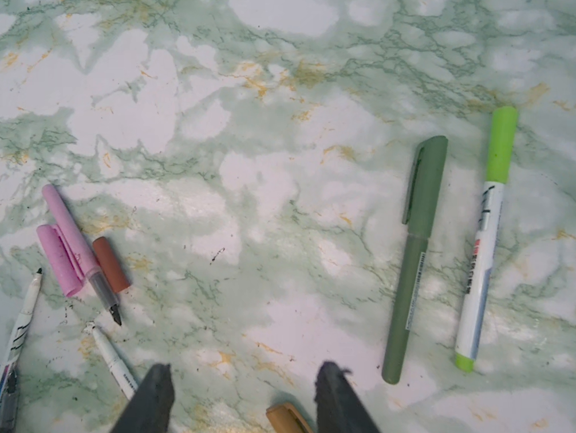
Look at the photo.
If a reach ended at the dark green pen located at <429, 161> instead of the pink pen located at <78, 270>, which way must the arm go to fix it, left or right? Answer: left
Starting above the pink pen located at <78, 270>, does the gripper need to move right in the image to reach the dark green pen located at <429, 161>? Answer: yes
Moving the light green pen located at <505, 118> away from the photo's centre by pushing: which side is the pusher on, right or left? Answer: left
